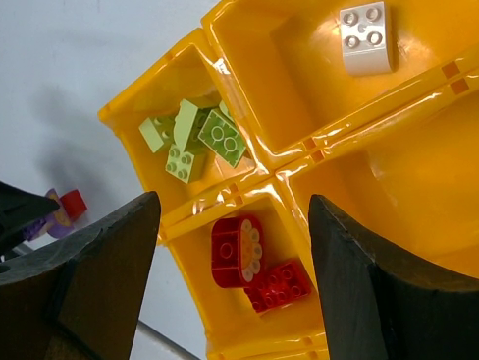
lateral correction for the yellow-green legos located at x=195, y=138: Left 1.7 in
the yellow-green legos located at x=195, y=138 distance from viewpoint: 14.3 in
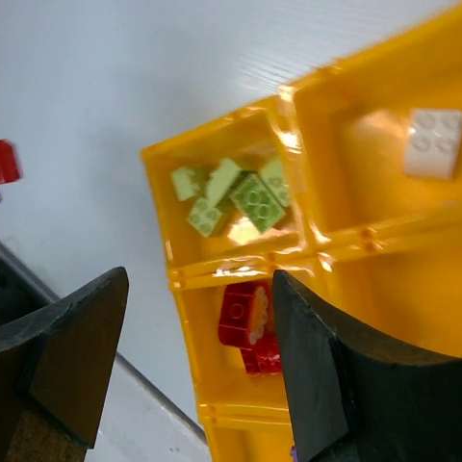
lateral correction for the white brick: Right 6.4 in
the white brick distance from viewpoint: 10.4 in
